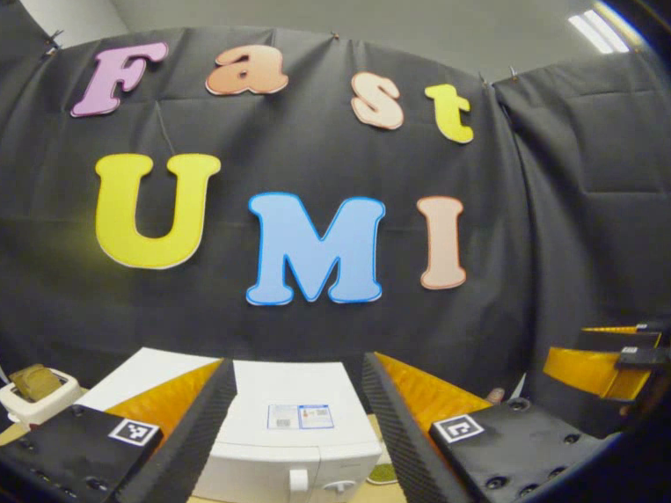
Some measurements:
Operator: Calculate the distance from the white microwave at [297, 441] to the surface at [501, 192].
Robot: approx. 1.035 m
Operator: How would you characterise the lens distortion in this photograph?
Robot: Wide-angle, fisheye-like distortion
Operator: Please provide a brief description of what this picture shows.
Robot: A gripper with black and orange fingers faces a white box-shaped appliance, behind which a dark cloth backdrop displays colourful letters spelling "Fast UMI".
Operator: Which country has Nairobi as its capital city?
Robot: Nairobi is the capital city of Kenya.
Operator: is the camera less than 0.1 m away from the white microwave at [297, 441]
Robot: no
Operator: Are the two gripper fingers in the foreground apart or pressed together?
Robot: The two gripper fingers are apart.
